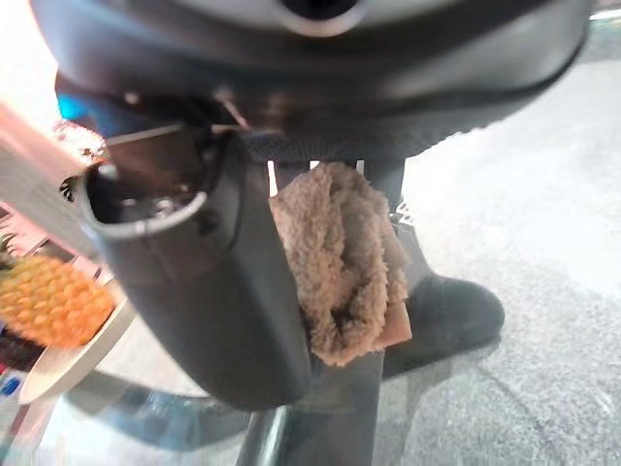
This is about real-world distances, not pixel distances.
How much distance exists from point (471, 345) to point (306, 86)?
1.492 ft

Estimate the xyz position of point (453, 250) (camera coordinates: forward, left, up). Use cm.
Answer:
(53.1, -26.2, -1.6)

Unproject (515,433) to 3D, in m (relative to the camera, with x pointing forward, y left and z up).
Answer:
(0.329, -0.234, -0.217)

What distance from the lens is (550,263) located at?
0.434 m

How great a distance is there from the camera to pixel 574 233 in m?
0.446

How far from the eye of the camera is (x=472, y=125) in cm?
6.7

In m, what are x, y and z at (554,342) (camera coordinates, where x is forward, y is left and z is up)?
(0.367, -0.309, -0.126)

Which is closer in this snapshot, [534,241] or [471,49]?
[471,49]

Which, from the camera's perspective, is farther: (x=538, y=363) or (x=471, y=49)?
(x=538, y=363)

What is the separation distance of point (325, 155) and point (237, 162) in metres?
0.025

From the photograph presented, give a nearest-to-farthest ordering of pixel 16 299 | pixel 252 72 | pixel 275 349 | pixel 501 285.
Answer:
1. pixel 252 72
2. pixel 275 349
3. pixel 16 299
4. pixel 501 285

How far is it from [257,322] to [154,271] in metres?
0.028

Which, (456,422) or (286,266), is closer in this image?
(286,266)

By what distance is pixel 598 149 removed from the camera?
1.725 feet

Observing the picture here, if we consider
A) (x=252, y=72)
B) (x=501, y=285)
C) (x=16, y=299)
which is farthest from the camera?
(x=501, y=285)

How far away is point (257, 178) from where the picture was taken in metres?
0.066

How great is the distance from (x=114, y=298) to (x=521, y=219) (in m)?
0.660

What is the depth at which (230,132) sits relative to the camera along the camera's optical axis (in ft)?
0.198

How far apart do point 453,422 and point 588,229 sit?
351 millimetres

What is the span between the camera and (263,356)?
0.078m

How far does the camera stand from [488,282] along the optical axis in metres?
0.459

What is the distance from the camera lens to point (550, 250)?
448 mm

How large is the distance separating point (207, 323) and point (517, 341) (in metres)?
0.454
